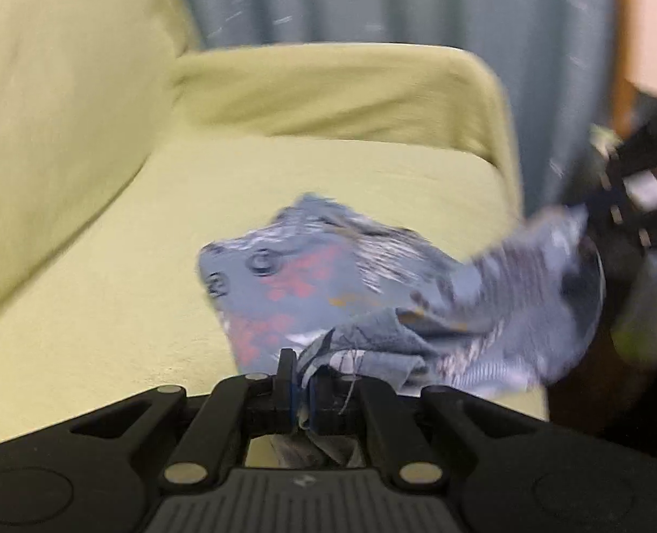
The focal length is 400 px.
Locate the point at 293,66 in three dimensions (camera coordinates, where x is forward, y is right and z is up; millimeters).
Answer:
(636, -56, 341)

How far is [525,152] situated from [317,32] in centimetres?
52.3

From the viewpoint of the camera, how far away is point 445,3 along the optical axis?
647mm

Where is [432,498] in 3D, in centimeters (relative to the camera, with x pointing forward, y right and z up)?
(5.6, 1.7, -3.7)

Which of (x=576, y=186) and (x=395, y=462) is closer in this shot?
(x=395, y=462)

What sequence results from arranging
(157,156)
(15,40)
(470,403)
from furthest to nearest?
(157,156) > (15,40) > (470,403)

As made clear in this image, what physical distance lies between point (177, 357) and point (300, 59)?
0.534m

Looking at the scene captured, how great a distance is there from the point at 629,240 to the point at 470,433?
9.18 inches

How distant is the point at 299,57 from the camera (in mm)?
628

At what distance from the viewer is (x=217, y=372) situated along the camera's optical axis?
12.21 inches

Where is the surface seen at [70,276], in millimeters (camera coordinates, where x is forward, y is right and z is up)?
(401, -294, -12)

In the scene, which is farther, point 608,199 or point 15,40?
point 15,40

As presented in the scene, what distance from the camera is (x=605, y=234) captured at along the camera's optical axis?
9.32 inches

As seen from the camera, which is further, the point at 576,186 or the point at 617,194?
the point at 576,186

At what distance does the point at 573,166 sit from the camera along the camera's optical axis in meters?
0.780

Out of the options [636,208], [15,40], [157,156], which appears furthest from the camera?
[157,156]

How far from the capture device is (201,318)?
0.357 metres

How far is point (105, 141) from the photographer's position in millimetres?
484

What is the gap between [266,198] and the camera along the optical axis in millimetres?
539

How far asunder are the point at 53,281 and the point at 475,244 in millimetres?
487

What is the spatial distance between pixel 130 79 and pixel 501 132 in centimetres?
60.2

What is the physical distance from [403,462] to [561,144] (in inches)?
35.66

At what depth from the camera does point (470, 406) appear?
87 mm
